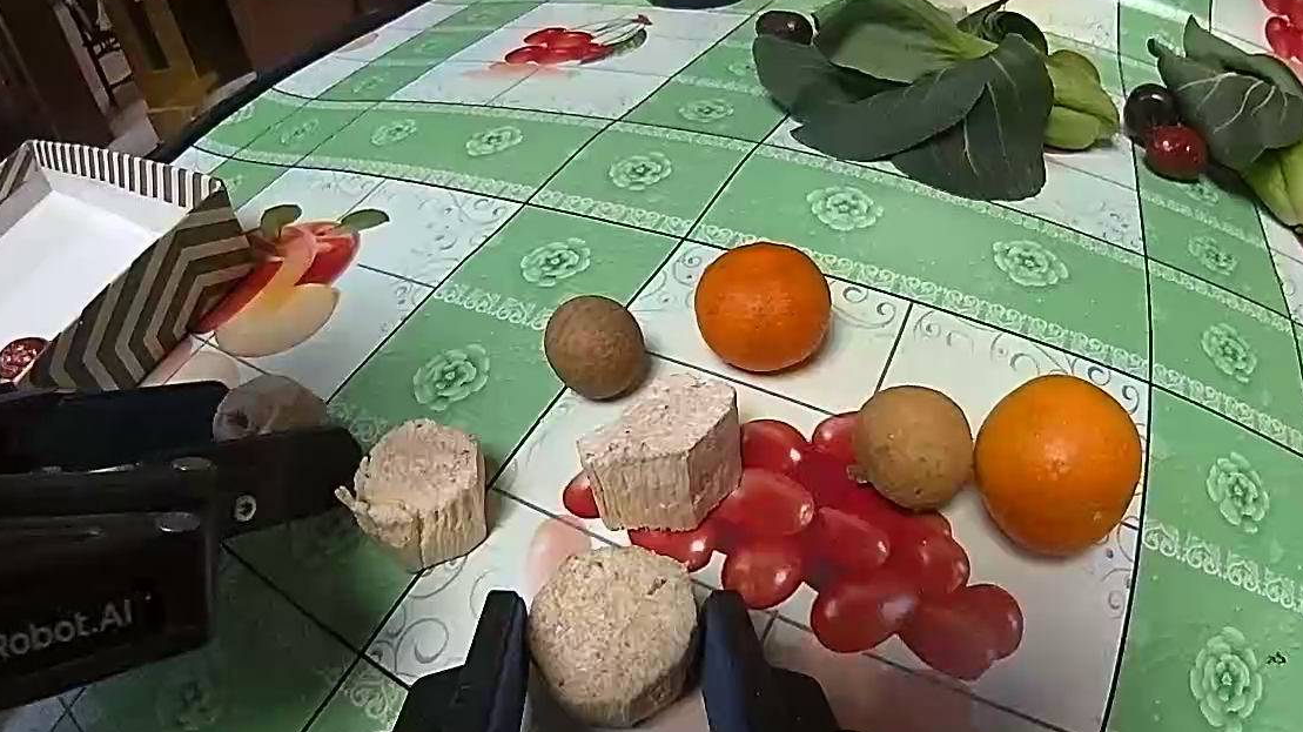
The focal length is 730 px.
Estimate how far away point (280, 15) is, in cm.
124.6
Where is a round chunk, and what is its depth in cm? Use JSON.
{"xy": [613, 635], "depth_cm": 11.1}
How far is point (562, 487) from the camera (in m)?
0.155
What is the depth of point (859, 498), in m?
0.140
